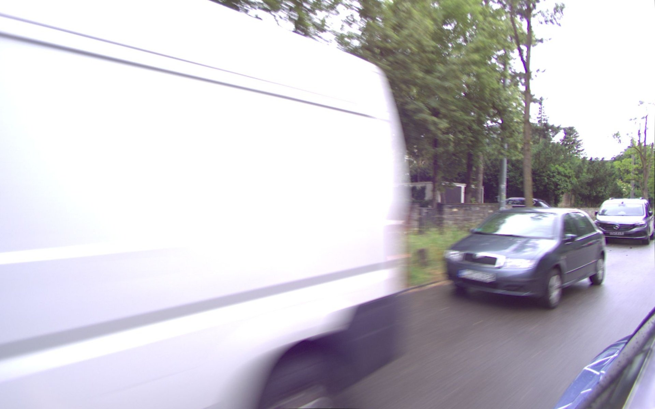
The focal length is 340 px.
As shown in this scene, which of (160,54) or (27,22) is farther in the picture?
(160,54)

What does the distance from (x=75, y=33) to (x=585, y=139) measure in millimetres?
87084

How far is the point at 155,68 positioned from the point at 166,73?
9cm

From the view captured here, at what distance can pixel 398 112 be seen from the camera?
2.37 m

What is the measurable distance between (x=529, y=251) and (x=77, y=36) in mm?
5512

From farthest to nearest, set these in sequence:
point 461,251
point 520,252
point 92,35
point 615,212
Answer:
point 615,212, point 461,251, point 520,252, point 92,35

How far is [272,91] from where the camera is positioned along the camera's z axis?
1.56 metres

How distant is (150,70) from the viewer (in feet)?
4.31

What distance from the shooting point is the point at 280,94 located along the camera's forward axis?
157 centimetres

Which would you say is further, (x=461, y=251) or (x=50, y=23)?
(x=461, y=251)

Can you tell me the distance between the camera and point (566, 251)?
5.32 meters

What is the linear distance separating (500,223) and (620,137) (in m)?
40.9

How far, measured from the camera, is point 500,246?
5206mm

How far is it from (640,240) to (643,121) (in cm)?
3341

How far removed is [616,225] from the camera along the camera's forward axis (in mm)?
13579

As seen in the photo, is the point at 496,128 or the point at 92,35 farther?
the point at 496,128

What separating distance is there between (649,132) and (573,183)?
16052 millimetres

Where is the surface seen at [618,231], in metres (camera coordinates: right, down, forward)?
(11.74, 1.17, 13.45)

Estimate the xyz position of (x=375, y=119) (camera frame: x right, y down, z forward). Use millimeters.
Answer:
(330, -496, 2145)

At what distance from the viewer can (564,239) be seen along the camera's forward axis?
524 cm

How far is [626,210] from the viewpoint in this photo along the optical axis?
14.3 meters

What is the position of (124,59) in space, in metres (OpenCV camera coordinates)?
(-0.77, -0.53, 1.32)

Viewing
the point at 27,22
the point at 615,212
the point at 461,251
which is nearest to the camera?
the point at 27,22
